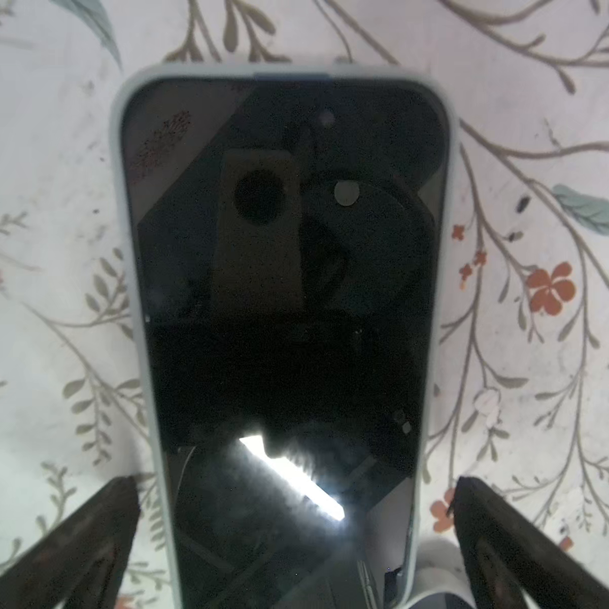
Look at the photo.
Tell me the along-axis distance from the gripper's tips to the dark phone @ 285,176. 0.023 m
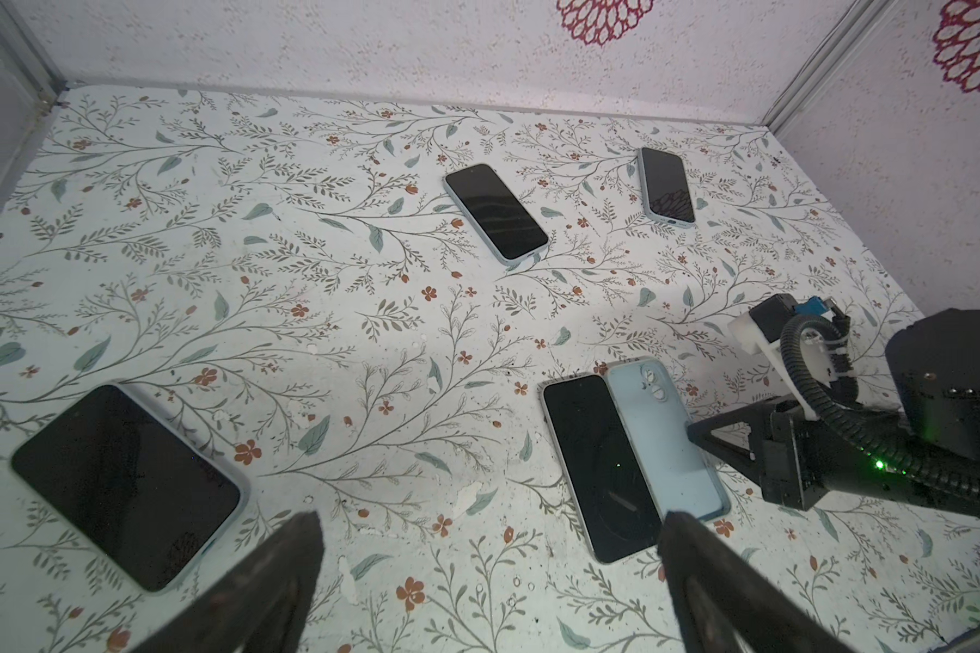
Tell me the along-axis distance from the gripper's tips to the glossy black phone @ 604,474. 0.176 m
